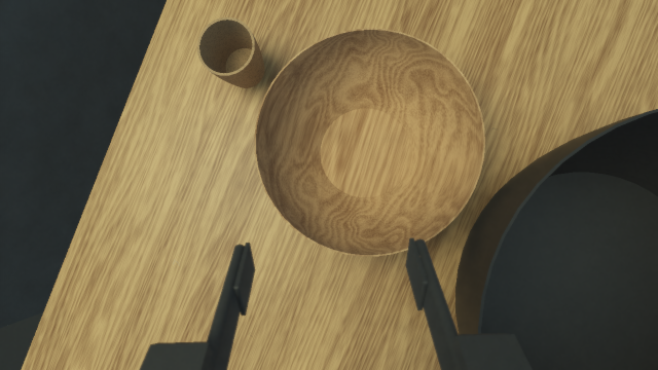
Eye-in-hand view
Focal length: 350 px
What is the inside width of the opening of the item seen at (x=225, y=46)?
43 millimeters.
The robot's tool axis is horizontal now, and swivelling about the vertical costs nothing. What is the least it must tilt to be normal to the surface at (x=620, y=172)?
27 deg.
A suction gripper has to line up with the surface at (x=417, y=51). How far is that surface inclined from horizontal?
75 deg.
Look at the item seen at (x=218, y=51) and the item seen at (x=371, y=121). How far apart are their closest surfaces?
34 millimeters.
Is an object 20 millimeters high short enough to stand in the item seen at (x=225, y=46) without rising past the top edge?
Yes.
